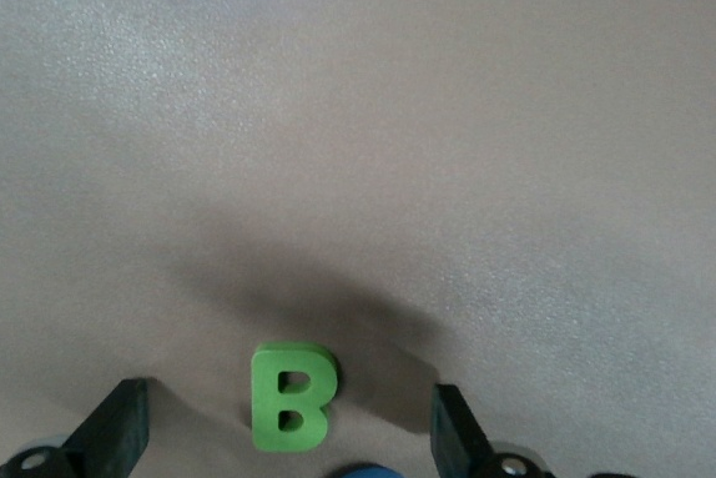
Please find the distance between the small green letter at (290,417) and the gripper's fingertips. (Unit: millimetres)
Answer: 19 millimetres
